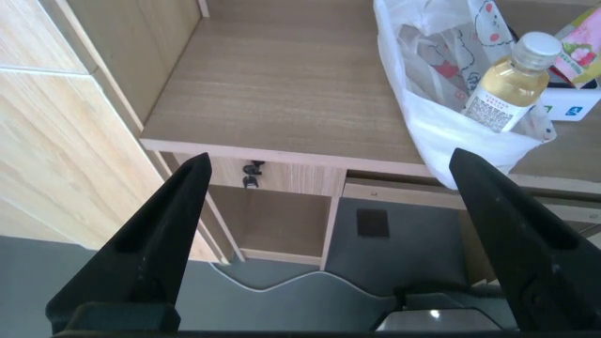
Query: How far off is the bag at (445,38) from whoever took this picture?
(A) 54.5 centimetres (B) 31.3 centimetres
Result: A
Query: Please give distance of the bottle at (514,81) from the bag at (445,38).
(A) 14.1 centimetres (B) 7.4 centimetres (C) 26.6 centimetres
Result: C
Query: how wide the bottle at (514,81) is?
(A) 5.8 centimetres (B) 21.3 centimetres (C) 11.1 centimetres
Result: A
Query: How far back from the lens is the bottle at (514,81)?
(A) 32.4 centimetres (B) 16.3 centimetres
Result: A
